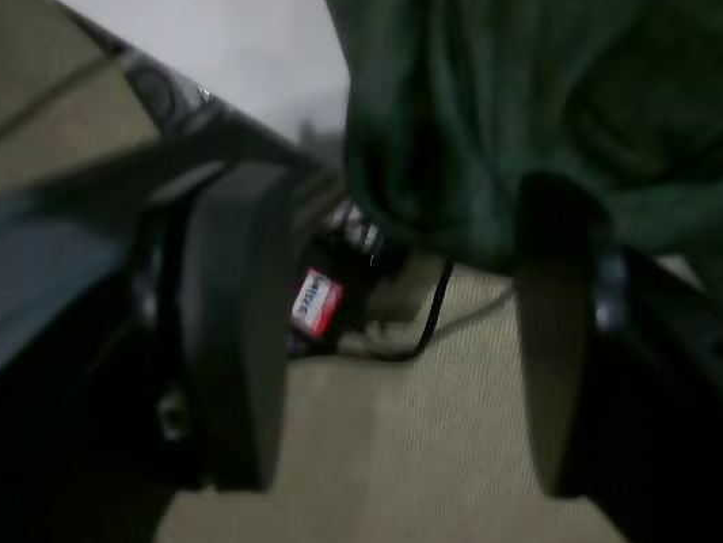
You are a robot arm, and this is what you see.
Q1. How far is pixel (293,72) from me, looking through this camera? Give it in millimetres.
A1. 176 millimetres.

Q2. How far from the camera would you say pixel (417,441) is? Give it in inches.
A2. 41.9 inches.

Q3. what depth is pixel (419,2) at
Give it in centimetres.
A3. 16.2 centimetres.

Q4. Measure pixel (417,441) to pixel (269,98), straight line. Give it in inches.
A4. 36.8 inches.

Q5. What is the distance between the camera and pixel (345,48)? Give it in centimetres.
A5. 17.0 centimetres.

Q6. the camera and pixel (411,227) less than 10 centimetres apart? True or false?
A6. False.

